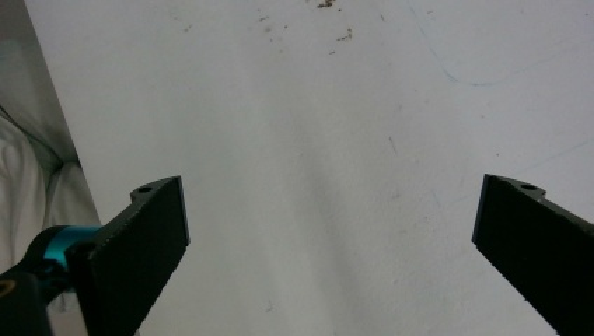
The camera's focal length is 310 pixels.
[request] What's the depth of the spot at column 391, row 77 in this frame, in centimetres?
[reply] 24.5
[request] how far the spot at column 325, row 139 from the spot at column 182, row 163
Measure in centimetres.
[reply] 11.6
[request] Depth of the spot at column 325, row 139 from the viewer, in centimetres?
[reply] 24.2
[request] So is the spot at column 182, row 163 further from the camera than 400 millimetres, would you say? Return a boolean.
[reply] False
